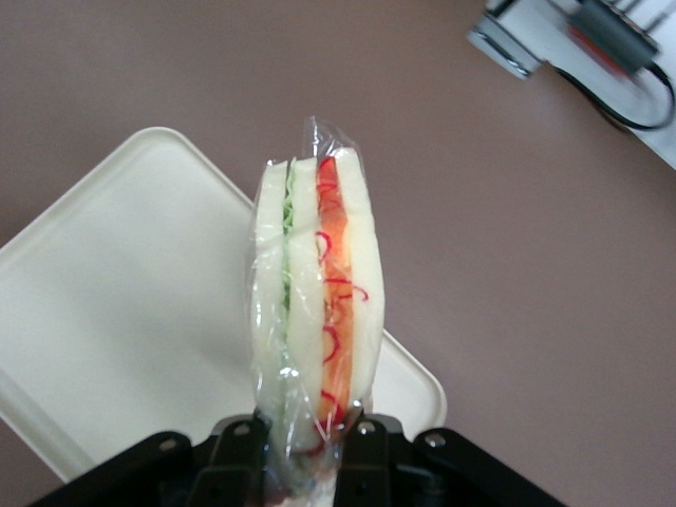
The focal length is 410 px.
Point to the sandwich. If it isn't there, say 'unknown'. column 317, row 305
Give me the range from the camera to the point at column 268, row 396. 13.3 centimeters.
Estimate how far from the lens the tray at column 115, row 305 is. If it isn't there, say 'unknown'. 35.8 centimeters.
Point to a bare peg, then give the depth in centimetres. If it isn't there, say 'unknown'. unknown
